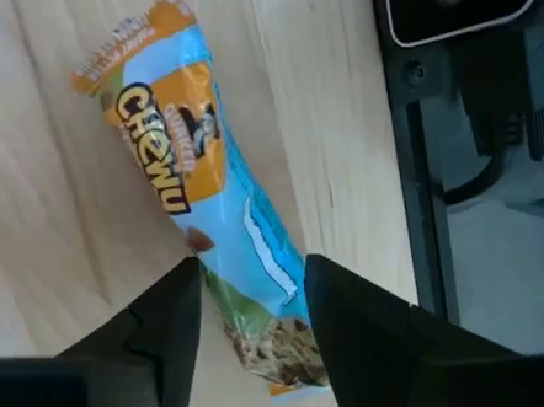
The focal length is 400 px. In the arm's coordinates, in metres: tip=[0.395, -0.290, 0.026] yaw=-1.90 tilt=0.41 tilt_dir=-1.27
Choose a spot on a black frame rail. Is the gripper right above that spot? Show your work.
Black frame rail: at (432, 220)
Going straight down, the gripper lands at: (250, 267)
Error right in the picture ≈ 0.087 m
Error up in the picture ≈ 0.004 m
Picture right, in the arm's axes = (cos(yaw), sin(yaw)) = (cos(-1.90), sin(-1.90)) = (-0.323, -0.946)
Picture up, in the arm's axes = (-sin(yaw), cos(yaw)) = (0.946, -0.323)
Move = error right × picture right + error up × picture up = 0.087 × (-0.323, -0.946) + 0.004 × (0.946, -0.323) = (-0.024, -0.084) m
New position = tip + move = (0.395, -0.290) + (-0.024, -0.084) = (0.371, -0.374) m
Distance to move = √((-0.024)² + (-0.084)²) = 0.087 m
Lined up (within 0.02 m)? 0.087 ≥ 0.02, so no
